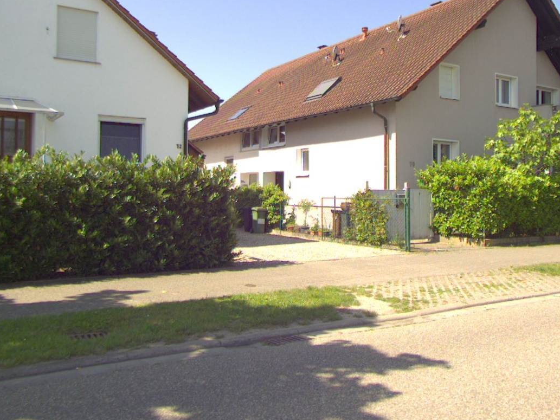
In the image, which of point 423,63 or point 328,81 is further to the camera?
point 328,81

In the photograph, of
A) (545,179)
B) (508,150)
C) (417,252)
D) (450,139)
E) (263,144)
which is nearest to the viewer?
(417,252)

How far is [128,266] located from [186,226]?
1.34 m

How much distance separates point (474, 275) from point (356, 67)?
14.1m

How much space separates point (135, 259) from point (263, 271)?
238 centimetres

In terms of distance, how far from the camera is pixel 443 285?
29.7 feet

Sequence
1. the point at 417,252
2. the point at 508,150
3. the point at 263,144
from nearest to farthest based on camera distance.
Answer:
the point at 417,252
the point at 508,150
the point at 263,144

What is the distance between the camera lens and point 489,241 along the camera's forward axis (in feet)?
51.0

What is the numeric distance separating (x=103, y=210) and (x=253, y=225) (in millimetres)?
10156

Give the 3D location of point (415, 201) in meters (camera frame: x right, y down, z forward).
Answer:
(4.25, -0.26, 16.96)

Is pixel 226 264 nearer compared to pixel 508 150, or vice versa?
pixel 226 264

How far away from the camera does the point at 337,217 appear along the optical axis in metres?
16.8

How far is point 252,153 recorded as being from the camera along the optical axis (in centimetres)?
2668

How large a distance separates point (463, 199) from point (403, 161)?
310 cm

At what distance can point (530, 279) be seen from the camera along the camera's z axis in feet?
32.0

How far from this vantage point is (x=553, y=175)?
17.7 meters

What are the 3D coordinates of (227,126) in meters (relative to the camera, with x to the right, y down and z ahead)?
(-2.67, -4.06, 26.83)

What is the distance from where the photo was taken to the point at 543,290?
28.8 feet

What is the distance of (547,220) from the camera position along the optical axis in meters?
17.4

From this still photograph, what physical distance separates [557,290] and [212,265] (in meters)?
6.02

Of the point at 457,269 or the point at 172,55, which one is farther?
the point at 172,55

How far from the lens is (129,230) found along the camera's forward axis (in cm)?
997

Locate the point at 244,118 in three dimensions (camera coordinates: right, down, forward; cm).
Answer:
(-179, -436, 2629)
